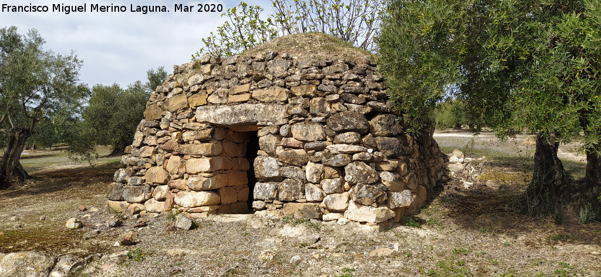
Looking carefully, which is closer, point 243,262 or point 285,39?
point 243,262

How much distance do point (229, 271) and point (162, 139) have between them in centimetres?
373

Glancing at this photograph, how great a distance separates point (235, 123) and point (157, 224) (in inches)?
87.9

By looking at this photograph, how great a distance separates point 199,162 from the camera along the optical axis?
691 centimetres

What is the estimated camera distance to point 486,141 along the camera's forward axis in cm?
1681

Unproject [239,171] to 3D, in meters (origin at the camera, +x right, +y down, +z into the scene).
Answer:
(-1.26, 0.68, 7.67)

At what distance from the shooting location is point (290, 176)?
249 inches

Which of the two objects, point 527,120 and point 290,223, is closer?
point 527,120

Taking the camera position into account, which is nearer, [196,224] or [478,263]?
[478,263]

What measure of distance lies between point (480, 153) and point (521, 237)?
683cm

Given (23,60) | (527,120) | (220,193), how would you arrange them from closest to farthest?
(527,120) < (220,193) < (23,60)

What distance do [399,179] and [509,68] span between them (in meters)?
2.29

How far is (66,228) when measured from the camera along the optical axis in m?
6.53

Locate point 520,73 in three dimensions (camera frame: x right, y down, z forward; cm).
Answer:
(293, -86, 498)

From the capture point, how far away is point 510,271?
4.37 m

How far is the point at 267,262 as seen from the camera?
4.89m

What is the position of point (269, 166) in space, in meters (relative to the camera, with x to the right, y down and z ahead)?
(-0.55, 0.50, 6.51)

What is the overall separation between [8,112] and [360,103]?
40.1 feet

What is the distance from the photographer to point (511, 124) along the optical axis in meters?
4.86

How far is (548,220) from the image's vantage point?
611 centimetres

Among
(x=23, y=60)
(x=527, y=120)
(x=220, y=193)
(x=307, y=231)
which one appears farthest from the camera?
(x=23, y=60)

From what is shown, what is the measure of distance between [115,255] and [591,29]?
632 centimetres

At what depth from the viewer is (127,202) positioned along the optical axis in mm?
7504
